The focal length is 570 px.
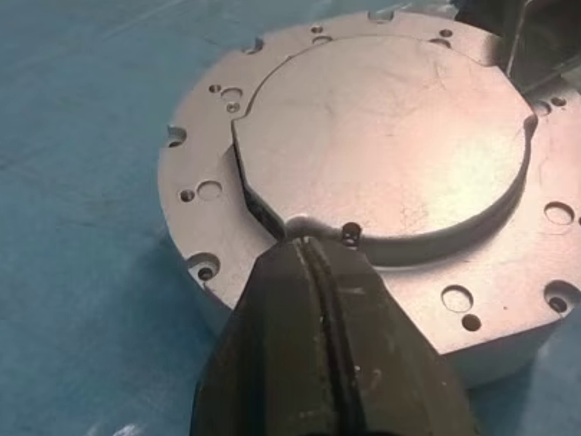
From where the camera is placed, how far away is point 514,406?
0.129m

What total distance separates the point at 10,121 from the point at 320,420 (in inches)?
6.85

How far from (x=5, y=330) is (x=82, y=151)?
2.86 inches

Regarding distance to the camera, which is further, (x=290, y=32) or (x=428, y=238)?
(x=290, y=32)

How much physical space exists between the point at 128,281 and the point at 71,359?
0.083 ft

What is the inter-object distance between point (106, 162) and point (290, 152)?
3.39 inches

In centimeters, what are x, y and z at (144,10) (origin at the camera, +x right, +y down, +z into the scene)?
(-7.1, -10.1, 26.9)

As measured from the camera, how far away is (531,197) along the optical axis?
11.7cm

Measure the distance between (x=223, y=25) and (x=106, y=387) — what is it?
0.632 feet

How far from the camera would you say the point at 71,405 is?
0.116 meters

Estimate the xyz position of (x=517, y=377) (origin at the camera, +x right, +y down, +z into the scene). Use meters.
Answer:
(0.051, 0.037, 0.135)

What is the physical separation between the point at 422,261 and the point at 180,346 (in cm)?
5.9

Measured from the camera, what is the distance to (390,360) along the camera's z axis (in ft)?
0.215

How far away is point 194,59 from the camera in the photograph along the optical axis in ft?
0.771

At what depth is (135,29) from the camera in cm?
25.3

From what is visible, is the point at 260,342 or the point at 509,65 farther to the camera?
the point at 509,65

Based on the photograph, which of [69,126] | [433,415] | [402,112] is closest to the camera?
[433,415]

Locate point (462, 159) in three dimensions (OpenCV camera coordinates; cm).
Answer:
(3.3, -1.1, 11.5)

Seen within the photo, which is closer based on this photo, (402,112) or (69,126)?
(402,112)

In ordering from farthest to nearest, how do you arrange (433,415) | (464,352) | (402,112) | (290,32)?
1. (290,32)
2. (402,112)
3. (464,352)
4. (433,415)

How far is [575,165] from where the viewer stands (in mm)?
122

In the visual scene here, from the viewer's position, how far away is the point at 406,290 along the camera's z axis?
0.341 ft

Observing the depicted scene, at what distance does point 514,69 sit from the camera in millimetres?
130
